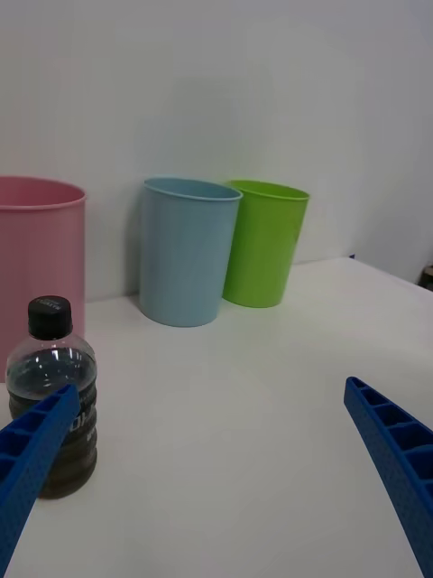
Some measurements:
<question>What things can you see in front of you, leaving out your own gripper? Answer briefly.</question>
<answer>A bottle and three bins</answer>
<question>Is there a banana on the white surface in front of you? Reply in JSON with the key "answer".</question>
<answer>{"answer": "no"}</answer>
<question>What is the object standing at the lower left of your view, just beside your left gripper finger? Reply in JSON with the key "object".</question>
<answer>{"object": "bottle"}</answer>
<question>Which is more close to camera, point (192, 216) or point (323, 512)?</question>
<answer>point (323, 512)</answer>
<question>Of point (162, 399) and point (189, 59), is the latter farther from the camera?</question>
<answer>Yes</answer>
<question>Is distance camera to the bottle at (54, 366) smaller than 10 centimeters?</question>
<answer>No</answer>
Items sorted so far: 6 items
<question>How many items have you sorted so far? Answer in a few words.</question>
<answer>6 items</answer>
